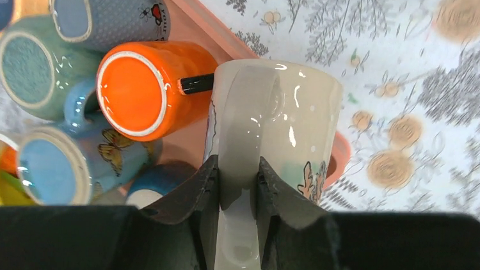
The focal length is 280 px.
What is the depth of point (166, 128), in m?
0.226
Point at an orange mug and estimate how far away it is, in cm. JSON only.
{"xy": [138, 88], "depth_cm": 22.3}
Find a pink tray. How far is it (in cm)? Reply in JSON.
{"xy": [186, 9], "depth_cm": 25.9}
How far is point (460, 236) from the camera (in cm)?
3.2
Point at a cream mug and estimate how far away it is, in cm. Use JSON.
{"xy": [276, 117], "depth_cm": 14.2}
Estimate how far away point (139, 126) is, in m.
0.231
